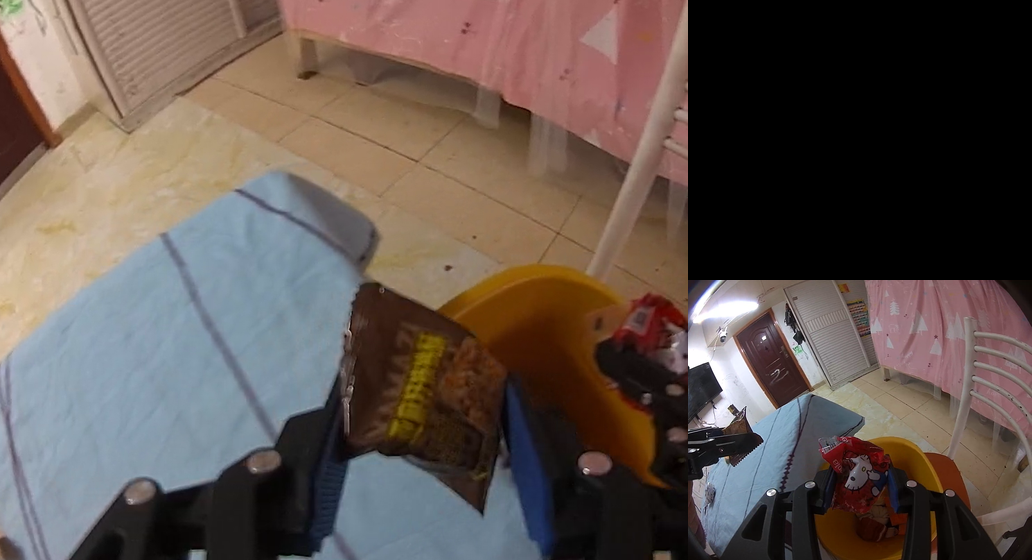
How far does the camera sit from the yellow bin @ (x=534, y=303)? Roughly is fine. 0.34 m
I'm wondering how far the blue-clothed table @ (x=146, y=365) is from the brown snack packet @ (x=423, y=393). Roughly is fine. 0.17 m
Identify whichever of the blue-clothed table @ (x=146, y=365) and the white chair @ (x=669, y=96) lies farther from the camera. the white chair
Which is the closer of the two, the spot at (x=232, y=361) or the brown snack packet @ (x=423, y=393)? the brown snack packet @ (x=423, y=393)
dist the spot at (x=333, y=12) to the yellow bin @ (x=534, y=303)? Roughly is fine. 1.42 m
